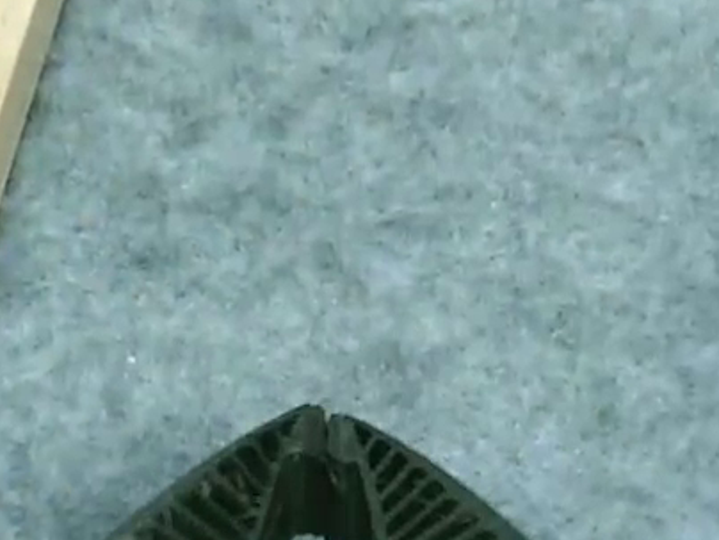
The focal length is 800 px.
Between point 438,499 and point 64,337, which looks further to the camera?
point 64,337

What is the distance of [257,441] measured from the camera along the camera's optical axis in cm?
11.6

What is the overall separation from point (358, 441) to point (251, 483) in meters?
0.018

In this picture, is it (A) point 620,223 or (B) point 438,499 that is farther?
(A) point 620,223

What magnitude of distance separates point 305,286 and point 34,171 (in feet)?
0.187

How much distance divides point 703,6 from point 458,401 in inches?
3.52

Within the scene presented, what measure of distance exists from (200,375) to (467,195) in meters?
0.059

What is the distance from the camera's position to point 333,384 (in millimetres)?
142

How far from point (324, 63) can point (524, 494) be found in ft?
0.289

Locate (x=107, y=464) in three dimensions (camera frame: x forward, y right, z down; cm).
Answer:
(14.1, -4.4, 3.4)

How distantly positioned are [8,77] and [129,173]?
27mm

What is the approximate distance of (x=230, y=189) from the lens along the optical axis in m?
0.152

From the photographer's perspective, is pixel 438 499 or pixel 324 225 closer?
pixel 438 499

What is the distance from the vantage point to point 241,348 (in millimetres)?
144

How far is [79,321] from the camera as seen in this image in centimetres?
14.8

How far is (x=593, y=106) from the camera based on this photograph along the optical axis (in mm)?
151

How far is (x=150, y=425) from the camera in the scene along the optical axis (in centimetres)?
14.2

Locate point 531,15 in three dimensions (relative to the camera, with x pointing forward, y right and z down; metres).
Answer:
(0.156, 0.033, -0.049)

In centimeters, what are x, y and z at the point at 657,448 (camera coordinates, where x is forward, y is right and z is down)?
(13.6, 5.1, 3.1)

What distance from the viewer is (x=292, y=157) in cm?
15.2

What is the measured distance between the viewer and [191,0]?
16.1cm
